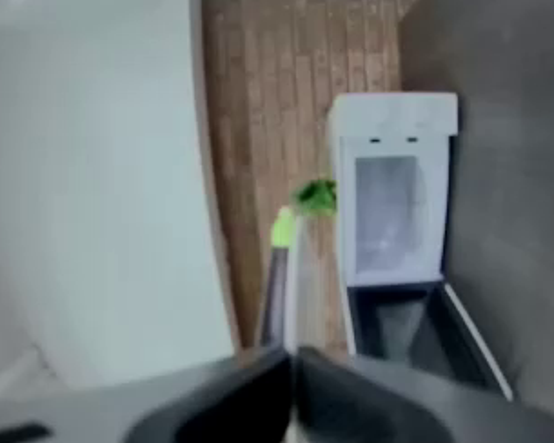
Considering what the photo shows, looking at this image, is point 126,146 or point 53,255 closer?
point 126,146

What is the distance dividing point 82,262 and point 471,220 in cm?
138.8

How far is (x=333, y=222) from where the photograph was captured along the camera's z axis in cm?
95.7

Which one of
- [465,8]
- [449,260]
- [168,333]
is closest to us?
[465,8]

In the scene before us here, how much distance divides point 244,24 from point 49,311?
1678 mm

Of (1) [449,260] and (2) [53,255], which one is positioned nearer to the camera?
(1) [449,260]

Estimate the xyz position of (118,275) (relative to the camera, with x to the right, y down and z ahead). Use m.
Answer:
(-0.658, 0.222, 1.047)

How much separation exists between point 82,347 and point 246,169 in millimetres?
1338

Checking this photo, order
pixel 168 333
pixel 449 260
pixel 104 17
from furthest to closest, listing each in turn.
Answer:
pixel 168 333 → pixel 104 17 → pixel 449 260

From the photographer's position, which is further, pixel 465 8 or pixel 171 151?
pixel 171 151

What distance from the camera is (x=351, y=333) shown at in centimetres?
47.6

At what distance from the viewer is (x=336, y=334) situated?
111.1 centimetres

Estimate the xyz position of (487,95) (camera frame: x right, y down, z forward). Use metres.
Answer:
(0.344, -0.210, 0.352)

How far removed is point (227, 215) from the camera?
3.377ft

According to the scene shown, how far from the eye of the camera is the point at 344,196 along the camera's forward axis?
21.84 inches

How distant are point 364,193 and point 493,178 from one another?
0.438 meters

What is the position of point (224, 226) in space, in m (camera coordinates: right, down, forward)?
(-0.204, 0.018, 1.045)

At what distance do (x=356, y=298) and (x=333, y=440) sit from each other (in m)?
0.513

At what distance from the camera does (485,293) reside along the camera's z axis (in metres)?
0.396

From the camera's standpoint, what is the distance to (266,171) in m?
0.958

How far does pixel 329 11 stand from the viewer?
761mm

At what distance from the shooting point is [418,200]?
0.610m

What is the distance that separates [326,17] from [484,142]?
0.694 m
